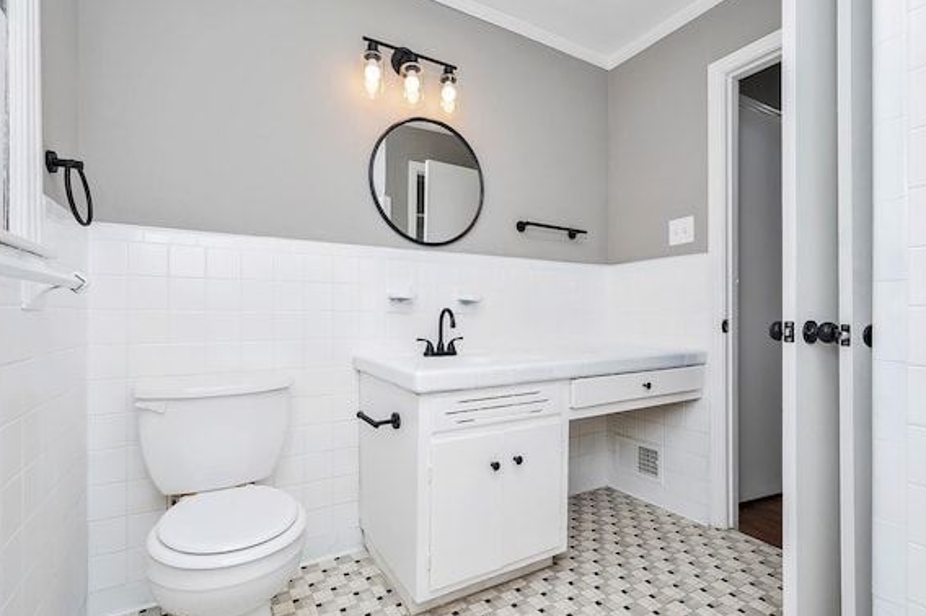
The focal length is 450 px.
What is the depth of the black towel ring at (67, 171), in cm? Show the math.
Edge pixels: (48, 149), (90, 224)
True size ≈ 23.8 cm
Apparent size = √((90 - 48)² + (224 - 149)²) = 86 px
Distance = focal length × true size / apparent size = 450 × 23.8 / 86 = 124.5 cm
